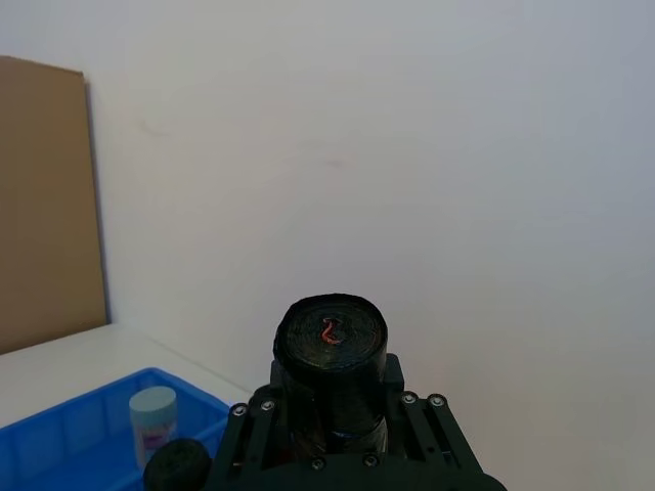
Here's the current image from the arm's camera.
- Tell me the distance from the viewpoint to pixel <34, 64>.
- 69.1 cm
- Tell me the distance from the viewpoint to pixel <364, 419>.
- 14.2 cm
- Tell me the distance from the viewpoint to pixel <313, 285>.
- 50.2 cm
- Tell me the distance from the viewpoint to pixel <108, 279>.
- 85.0 cm
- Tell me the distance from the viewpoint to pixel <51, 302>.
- 77.0 cm
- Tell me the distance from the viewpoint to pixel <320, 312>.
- 14.9 cm
